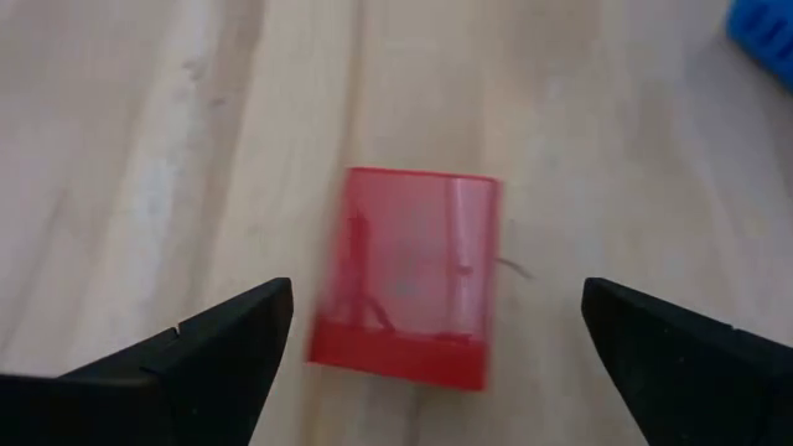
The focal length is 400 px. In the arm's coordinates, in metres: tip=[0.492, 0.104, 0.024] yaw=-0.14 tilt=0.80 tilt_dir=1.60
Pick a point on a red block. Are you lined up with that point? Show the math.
Red block: at (407, 275)
Where the gripper would land if lowered vertically: (437, 293)
Gap right in the picture ≈ -0.005 m
Gap up in the picture ≈ 0.000 m
Picture right, in the arm's axes = (cos(yaw), sin(yaw)) = (cos(-0.14), sin(-0.14)) = (0.990, -0.140)
Picture up, in the arm's axes = (-sin(yaw), cos(yaw)) = (0.140, 0.990)
Move = gap right × picture right + gap up × picture up = -0.005 × (0.990, -0.140) + 0.000 × (0.140, 0.990) = (-0.005, 0.001) m
Goal = tip + move = (0.492, 0.104) + (-0.005, 0.001) = (0.487, 0.105) m
Length of the move = √((-0.005)² + 0.001²) = 0.005 m
Lined up (within 0.02 m)? 0.005 < 0.02, so yes
